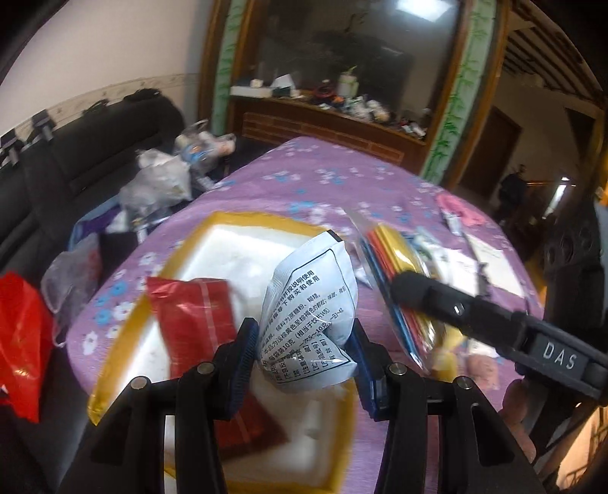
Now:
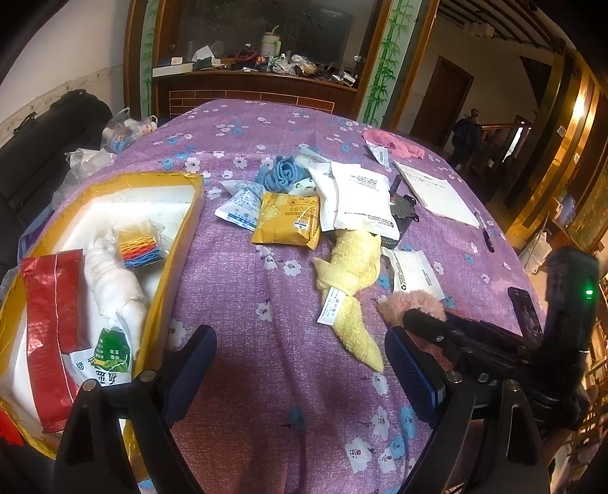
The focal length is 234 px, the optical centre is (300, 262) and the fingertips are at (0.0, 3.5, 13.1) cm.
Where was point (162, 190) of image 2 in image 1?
[298, 238]
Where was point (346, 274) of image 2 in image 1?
[451, 337]
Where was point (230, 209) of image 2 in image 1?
[366, 271]
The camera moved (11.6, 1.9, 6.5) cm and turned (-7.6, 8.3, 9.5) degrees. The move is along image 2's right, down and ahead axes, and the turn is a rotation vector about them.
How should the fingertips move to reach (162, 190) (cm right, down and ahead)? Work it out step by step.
Same point in image 1: (298, 238)
Lens distortion: too large to triangulate
Estimated depth: about 24.2 cm
Right of the camera: about -17.0 cm
Down from the camera: about -8.8 cm
Offset = (right, down, depth) - fingertips = (-17.0, -8.8, 24.2) - (0.0, 3.5, 13.1) = (-17.0, -12.3, 11.1) cm
Between the fingers? no
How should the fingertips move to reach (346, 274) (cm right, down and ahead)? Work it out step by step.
Same point in image 1: (451, 337)
Lens distortion: too large to triangulate
Estimated depth: about 19.7 cm
Right of the camera = (x - centre x) * depth / focal length = (346 - 300) * 19.7 / 234 = 3.9 cm
Down from the camera = (y - centre y) * depth / focal length = (274 - 262) * 19.7 / 234 = 1.0 cm
Offset = (right, down, depth) - fingertips = (3.9, 1.0, 19.7) - (0.0, 3.5, 13.1) = (3.9, -2.5, 6.6) cm
Between the fingers? no
